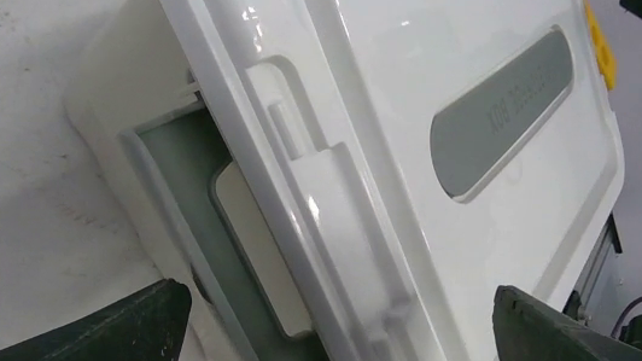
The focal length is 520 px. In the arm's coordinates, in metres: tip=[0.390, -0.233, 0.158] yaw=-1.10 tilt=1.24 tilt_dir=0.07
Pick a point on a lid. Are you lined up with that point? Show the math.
Lid: at (391, 59)
Spot straight below the gripper: (337, 294)
Offset right in the image ~ 0.012 m
Offset up in the image ~ 0.074 m
Image right, in the arm's axes = (cos(yaw), sin(yaw)) = (cos(-1.10), sin(-1.10)) = (0.454, -0.891)
Image up, in the arm's axes = (-sin(yaw), cos(yaw)) = (0.891, 0.454)
Move = offset right * image right + offset up * image up = 0.012 * (0.454, -0.891) + 0.074 * (0.891, 0.454) = (0.071, 0.023) m
Goal = tip + move = (0.390, -0.233) + (0.071, 0.023) = (0.461, -0.210) m
Distance to move = sqrt(0.071**2 + 0.023**2) = 0.075 m
Lined up (within 0.02 m)? 0.075 >= 0.02, so no
